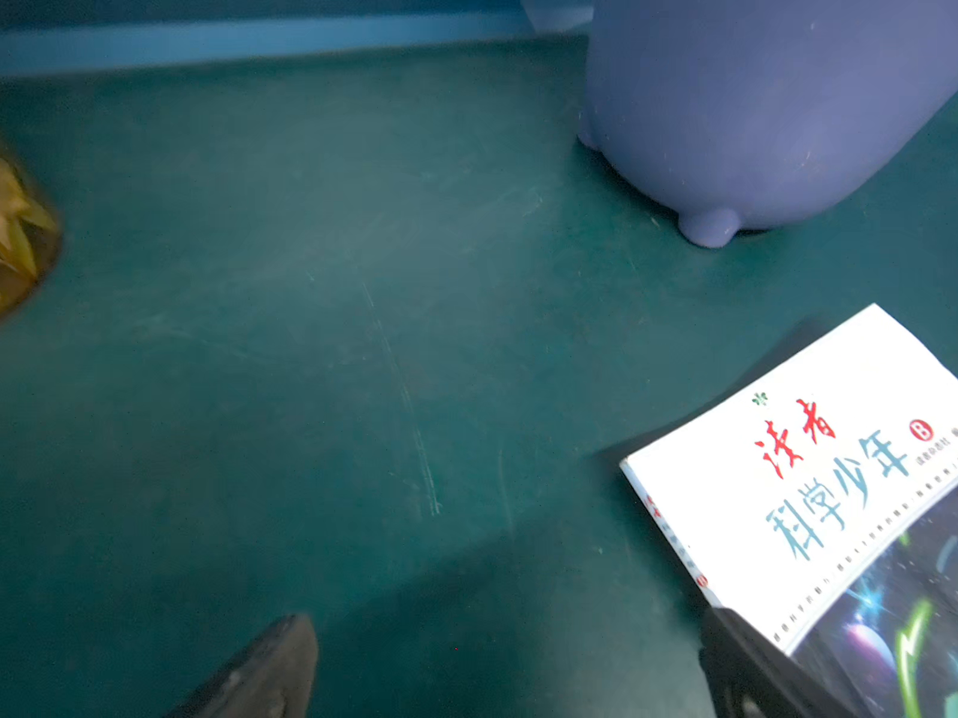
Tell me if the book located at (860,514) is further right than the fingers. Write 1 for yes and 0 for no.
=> 1
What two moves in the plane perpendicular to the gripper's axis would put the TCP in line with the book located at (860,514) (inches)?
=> Right by 5.6 inches and down by 1.3 inches.
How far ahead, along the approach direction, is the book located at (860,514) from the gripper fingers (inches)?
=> 2.3 inches.
